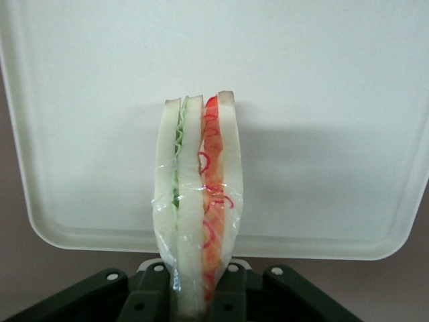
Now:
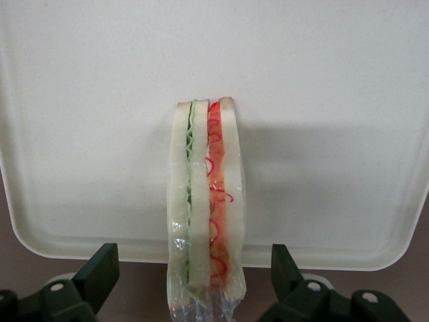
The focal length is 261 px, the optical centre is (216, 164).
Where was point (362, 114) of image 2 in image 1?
[364, 109]
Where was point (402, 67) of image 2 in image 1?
[401, 63]
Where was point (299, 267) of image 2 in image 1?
[303, 257]
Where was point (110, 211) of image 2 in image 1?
[122, 204]
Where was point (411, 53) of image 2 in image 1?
[410, 50]
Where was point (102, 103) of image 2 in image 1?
[116, 100]
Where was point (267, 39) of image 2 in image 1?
[272, 37]
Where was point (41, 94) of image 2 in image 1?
[58, 91]
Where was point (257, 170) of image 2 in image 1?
[263, 163]
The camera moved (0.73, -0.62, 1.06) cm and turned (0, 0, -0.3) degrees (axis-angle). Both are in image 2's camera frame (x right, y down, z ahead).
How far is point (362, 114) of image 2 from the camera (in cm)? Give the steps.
Same point in image 1: (364, 109)
Lens distortion: small
Without the rotation = (364, 109) rotated by (0, 0, 0.3) degrees = (364, 110)
Disparity in y = 110 - 114 = -4 px, too small to triangulate
Depth by eye ≈ 21.8 cm
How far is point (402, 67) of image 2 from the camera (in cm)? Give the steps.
Same point in image 1: (401, 63)
Lens distortion: small
Without the rotation = (401, 63) rotated by (0, 0, 0.3) degrees = (402, 64)
Disparity in y = 64 - 67 = -3 px, too small to triangulate
Depth by eye ≈ 20.7 cm
